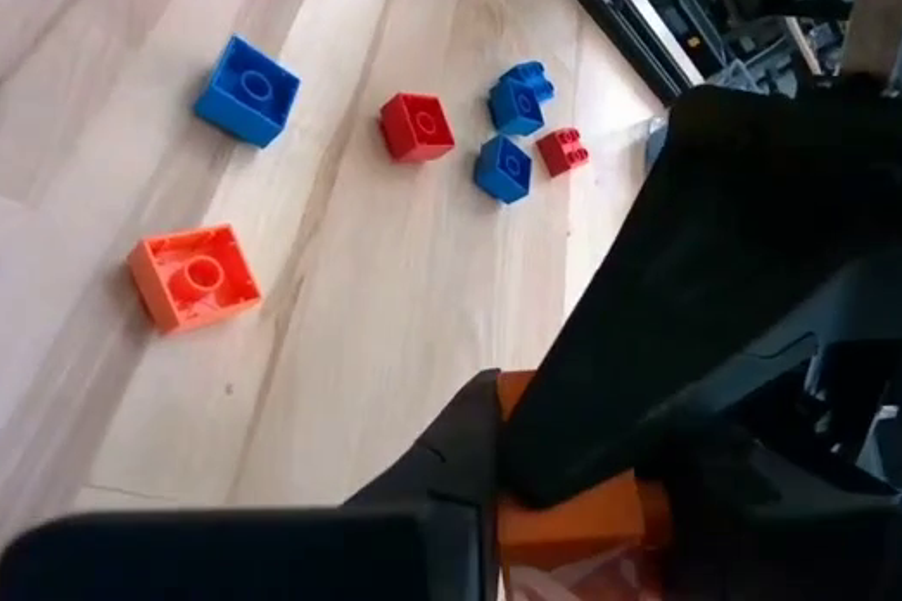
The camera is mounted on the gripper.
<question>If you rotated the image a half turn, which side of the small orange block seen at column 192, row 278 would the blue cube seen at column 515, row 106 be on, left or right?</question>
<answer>left</answer>
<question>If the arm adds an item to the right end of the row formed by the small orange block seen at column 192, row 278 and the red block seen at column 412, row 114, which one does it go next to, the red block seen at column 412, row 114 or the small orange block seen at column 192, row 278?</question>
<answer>the red block</answer>
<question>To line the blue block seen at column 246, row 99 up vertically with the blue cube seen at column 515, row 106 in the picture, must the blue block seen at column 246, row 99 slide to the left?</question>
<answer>no</answer>
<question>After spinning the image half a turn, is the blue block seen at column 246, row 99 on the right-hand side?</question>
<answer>yes</answer>
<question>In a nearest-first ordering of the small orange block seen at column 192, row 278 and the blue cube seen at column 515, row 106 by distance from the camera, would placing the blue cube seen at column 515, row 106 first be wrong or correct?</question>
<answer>wrong</answer>
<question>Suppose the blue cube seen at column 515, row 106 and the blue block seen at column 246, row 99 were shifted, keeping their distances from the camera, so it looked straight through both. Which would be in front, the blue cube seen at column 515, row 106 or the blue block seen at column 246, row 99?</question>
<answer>the blue block</answer>
